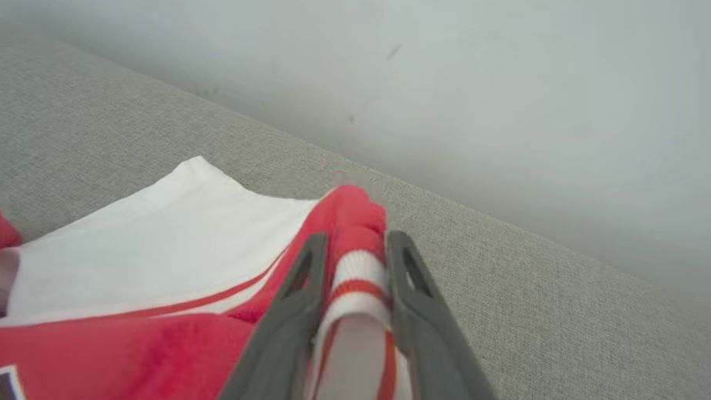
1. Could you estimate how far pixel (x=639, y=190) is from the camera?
Roughly 334 millimeters from the viewpoint.
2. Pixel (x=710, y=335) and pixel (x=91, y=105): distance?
It comes to 381 millimeters.
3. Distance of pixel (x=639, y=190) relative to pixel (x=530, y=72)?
Around 154 millimeters, point to point.
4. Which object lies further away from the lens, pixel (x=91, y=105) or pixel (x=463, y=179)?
Probably pixel (x=463, y=179).
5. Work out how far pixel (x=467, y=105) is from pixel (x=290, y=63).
It's about 181 millimeters.
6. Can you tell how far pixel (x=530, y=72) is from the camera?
I'd say 307 millimeters.
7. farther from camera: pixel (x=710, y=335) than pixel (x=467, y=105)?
No.
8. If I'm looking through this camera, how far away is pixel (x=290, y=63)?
About 397 millimeters.
